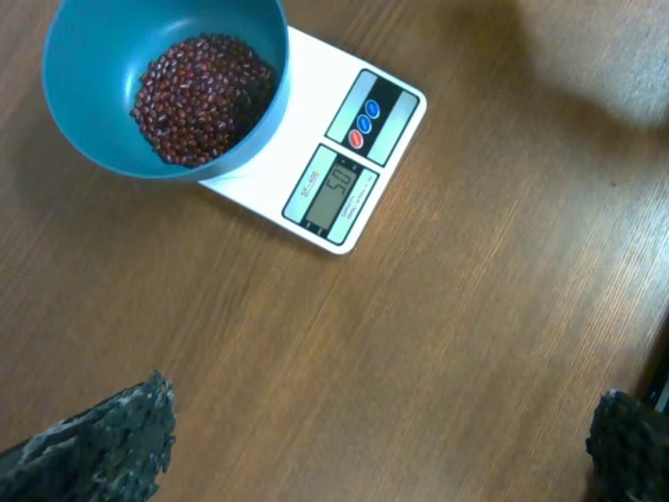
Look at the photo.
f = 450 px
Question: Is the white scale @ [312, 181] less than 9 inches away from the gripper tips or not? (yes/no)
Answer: No.

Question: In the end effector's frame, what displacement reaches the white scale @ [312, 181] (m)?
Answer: The fingertips will meet the white scale @ [312, 181] after a gripper-frame move of 0.062 metres to the left, 0.038 metres down and 0.281 metres forward.

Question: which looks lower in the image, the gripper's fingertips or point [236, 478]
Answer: Point [236, 478] is lower in the image.

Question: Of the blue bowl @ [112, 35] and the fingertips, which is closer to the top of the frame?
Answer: The blue bowl @ [112, 35] is nearer the top of the frame than the fingertips.

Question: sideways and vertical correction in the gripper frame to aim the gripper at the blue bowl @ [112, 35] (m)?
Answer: To center the blue bowl @ [112, 35] on the tool axis, the gripper moves 0.209 metres to the left and 0.070 metres up.

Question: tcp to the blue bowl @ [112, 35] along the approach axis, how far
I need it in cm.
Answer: The blue bowl @ [112, 35]: 30.2 centimetres.

